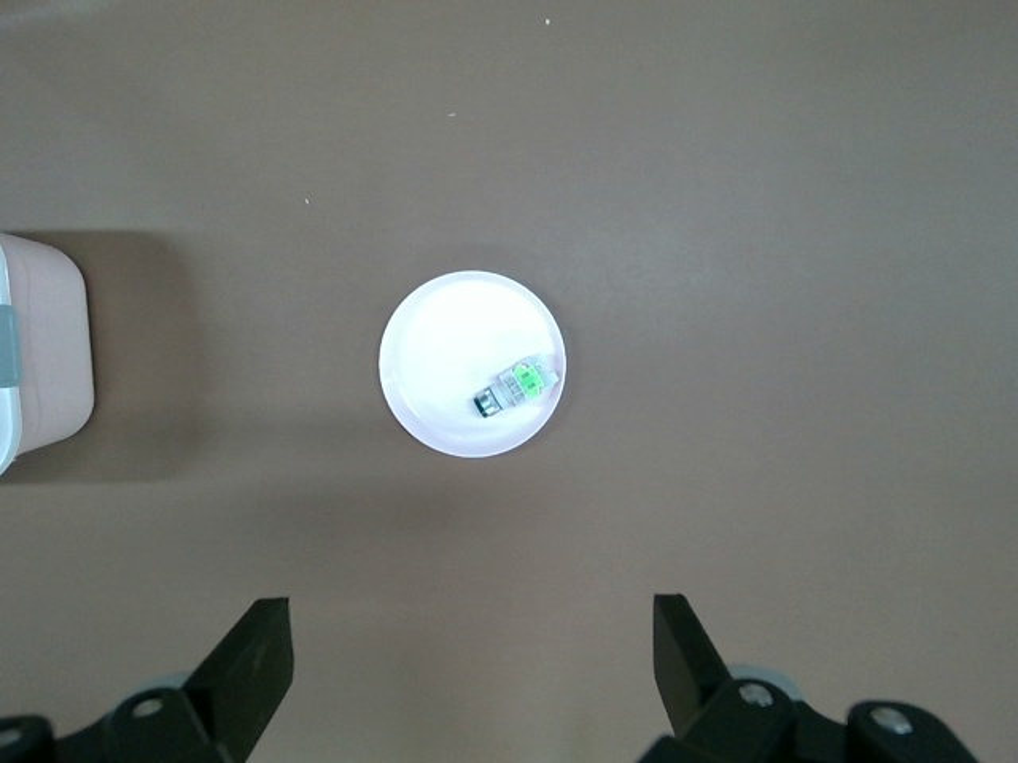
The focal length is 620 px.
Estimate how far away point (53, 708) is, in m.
0.66
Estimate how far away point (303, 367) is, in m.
0.63
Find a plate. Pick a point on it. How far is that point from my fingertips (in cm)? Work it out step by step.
Where the fingertips would meet: at (472, 608), depth ~ 16.4 cm
Plate: at (465, 325), depth ~ 61.4 cm
Ahead = object depth - fingertip depth = 61.4 - 16.4 = 45.0 cm
Right of the fingertips ~ -3.7 cm
Down from the fingertips ~ -11.9 cm
Total distance = sqrt(ahead**2 + right**2 + down**2) = sqrt(45.0**2 + (-3.7)**2 + (-11.9)**2) = 46.7 cm
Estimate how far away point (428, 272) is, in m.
0.62
